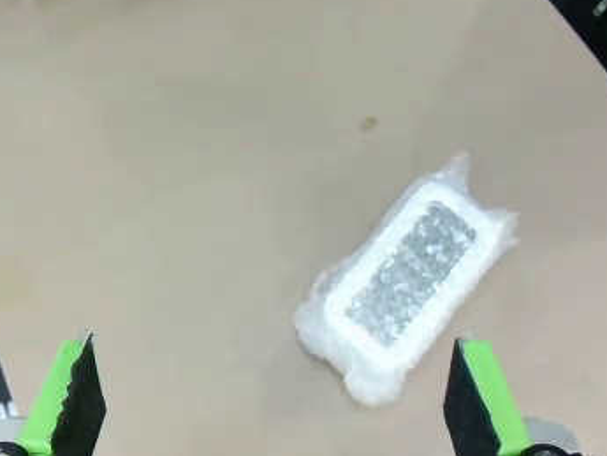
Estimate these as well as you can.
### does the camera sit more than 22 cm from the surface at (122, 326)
Yes

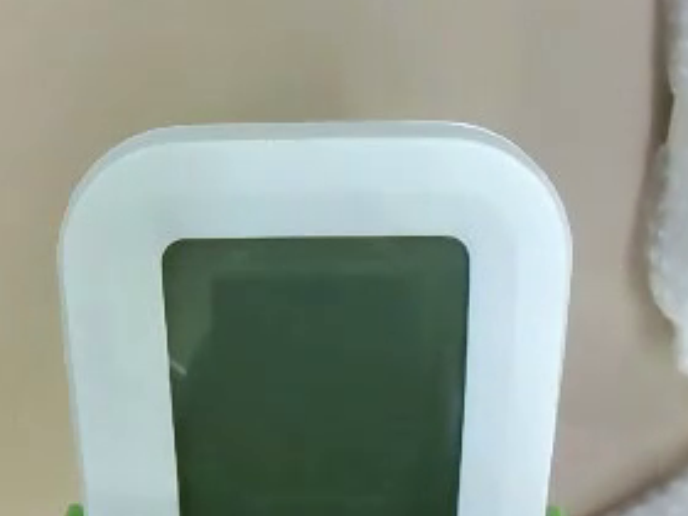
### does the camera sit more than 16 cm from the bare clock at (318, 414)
No

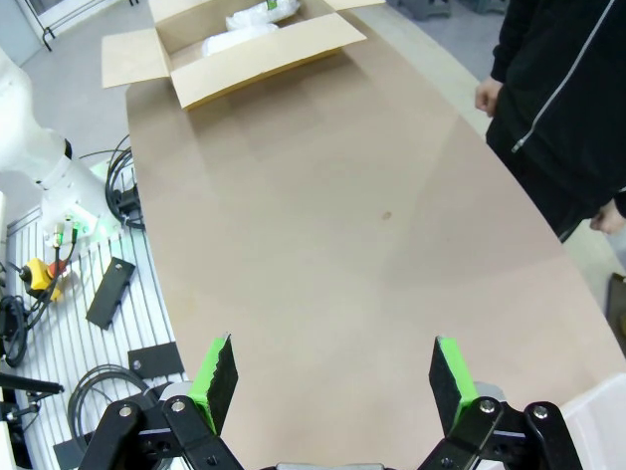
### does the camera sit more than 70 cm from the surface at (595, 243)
Yes

